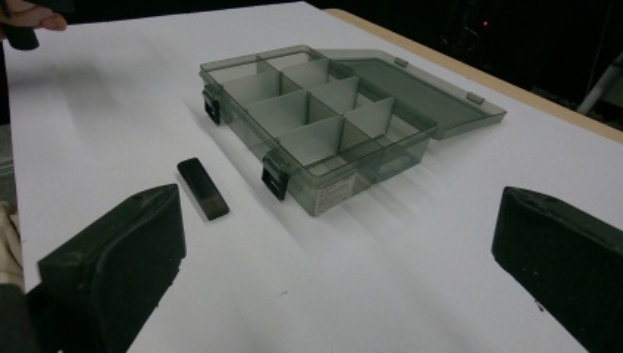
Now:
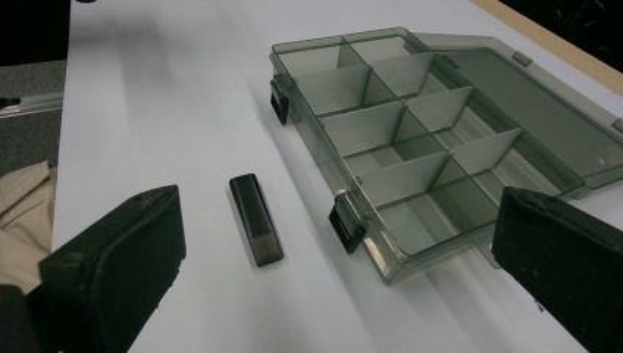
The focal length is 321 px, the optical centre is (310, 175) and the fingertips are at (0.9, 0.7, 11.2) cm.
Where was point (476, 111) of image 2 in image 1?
[367, 95]
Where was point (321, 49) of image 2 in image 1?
[241, 65]
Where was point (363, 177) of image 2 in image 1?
[280, 137]
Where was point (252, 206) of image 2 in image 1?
[198, 179]
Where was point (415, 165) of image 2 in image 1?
[319, 127]
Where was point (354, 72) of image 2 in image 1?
[269, 77]
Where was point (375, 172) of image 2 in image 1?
[289, 133]
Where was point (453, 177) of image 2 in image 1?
[355, 141]
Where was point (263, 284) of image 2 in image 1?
[215, 231]
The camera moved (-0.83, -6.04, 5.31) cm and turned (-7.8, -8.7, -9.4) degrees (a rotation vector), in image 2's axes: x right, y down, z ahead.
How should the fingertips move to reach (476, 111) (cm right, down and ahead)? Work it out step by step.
Match in image 1: (367, 95)
Lens distortion: small
Without the rotation = (367, 95) rotated by (7.8, 8.7, 9.4) degrees = (440, 58)
Shift in y = 58 - 111 = -53 px
Pixels from centre = 58 - 175 = -117 px
Depth = (focal length * move down - pixels from centre * move ahead) / shift = (321 * (-6.04) - (-117) * 5.31) / (-53) = (-1938.84 - (-621.27)) / (-53) = -1317.57 / (-53) = 24.9 cm
Right of the camera ~ 13.0 cm
Down from the camera ~ -5.1 cm
Offset = (right, down, depth) - fingertips = (13.0, -5.1, 24.9) - (0.9, 0.7, 11.2) = (12.1, -5.8, 13.7) cm
Would the fingertips close on that exact spot? no
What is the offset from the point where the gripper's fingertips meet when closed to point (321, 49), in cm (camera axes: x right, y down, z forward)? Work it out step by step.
Match in image 1: (241, 65)
Lens distortion: small
Without the rotation = (241, 65) rotated by (7.8, 8.7, 9.4) degrees = (311, 10)
Shift in y = 10 - 49 = -39 px
Pixels from centre = 10 - 175 = -165 px
Depth = (focal length * move down - pixels from centre * move ahead) / shift = (321 * (-6.04) - (-165) * 5.31) / (-39) = (-1938.84 - (-876.15)) / (-39) = -1062.69 / (-39) = 27.2 cm
Right of the camera = (x - centre x) * depth / focal length = (321 - 310) * 27.2 / 321 = 0.9 cm
Down from the camera = (y - centre y) * depth / focal length = (49 - 175) * 27.2 / 321 = -10.7 cm
Offset = (right, down, depth) - fingertips = (0.9, -10.7, 27.2) - (0.9, 0.7, 11.2) = (0.0, -11.4, 16.0) cm
Would the fingertips close on that exact spot? no
